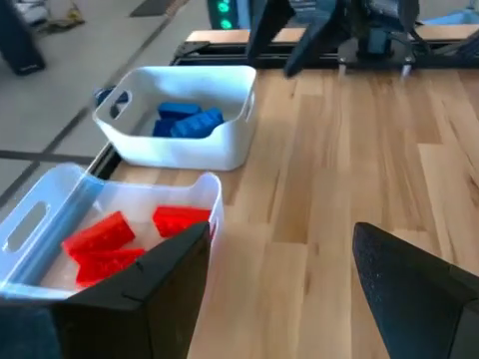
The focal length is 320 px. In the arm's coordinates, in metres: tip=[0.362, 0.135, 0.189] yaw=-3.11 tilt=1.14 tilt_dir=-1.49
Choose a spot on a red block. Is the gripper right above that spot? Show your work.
Red block: at (108, 234)
Where the gripper would land: below the picture
Error right in the picture ≈ -0.185 m
Error up in the picture ≈ 0.133 m
Picture right, in the arm's axes = (cos(yaw), sin(yaw)) = (cos(-3.11), sin(-3.11)) = (-1.000, -0.032)
Picture up, in the arm's axes = (-sin(yaw), cos(yaw)) = (0.032, -1.000)
Move = error right · picture right + error up · picture up = -0.185 · (-1.000, -0.032) + 0.133 · (0.032, -1.000) = (0.189, -0.127) m
New position = tip + move = (0.362, 0.135) + (0.189, -0.127) = (0.551, 0.008) m
Length of the move = √(0.189² + (-0.127)²) = 0.228 m
Lined up (within 0.02 m)? 0.228 ≥ 0.02, so no
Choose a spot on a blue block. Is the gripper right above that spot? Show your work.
Blue block: at (172, 110)
Where the gripper would land: below the picture
Error right in the picture ≈ -0.154 m
Error up in the picture ≈ 0.344 m
Picture right, in the arm's axes = (cos(yaw), sin(yaw)) = (cos(-3.11), sin(-3.11)) = (-1.000, -0.032)
Picture up, in the arm's axes = (-sin(yaw), cos(yaw)) = (0.032, -1.000)
Move = error right · picture right + error up · picture up = -0.154 · (-1.000, -0.032) + 0.344 · (0.032, -1.000) = (0.165, -0.339) m
New position = tip + move = (0.362, 0.135) + (0.165, -0.339) = (0.527, -0.204) m
Length of the move = √(0.165² + (-0.339)²) = 0.377 m
Lined up (within 0.02 m)? 0.377 ≥ 0.02, so no
